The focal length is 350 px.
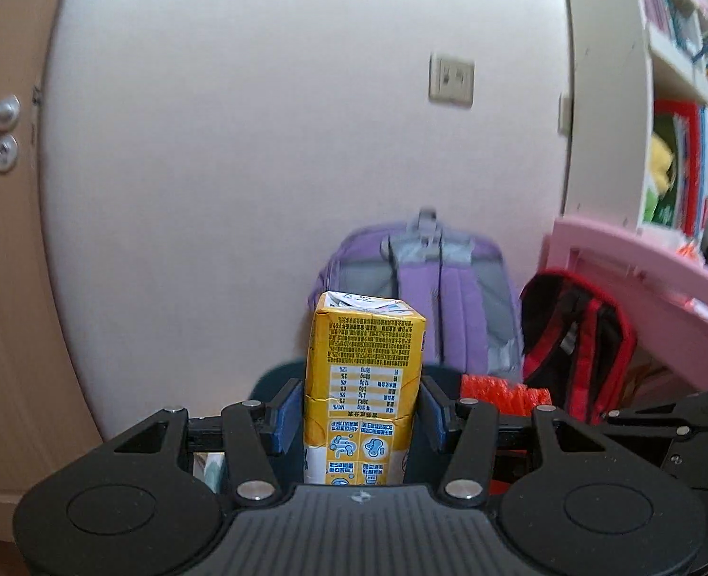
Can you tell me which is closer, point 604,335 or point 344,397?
point 344,397

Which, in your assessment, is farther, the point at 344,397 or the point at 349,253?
the point at 349,253

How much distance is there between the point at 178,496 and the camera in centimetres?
5.3

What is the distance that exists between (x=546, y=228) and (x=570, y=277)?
6.16 inches

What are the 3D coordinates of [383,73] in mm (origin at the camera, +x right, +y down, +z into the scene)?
(46, -348, 502)

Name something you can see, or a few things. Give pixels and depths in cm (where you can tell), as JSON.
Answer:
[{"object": "yellow drink carton", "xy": [364, 369], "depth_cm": 12.6}, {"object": "net", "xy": [501, 394]}, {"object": "pink desk", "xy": [649, 278], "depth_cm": 42.8}, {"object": "dark blue bin", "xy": [264, 385], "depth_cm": 31.9}]

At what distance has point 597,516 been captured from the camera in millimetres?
42

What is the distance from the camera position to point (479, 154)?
579 millimetres

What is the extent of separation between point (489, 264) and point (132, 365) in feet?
2.182

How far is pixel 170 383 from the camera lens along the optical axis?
0.603 m

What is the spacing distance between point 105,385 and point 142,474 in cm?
70.4

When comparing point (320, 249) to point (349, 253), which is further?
point (320, 249)

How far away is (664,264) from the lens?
374 millimetres

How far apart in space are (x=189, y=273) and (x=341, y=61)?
0.422 m

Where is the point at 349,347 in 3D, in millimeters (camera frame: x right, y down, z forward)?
(-2, 21, 126)

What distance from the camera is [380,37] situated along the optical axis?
477 millimetres

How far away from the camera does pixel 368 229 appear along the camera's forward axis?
0.586 metres

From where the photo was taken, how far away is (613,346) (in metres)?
0.451
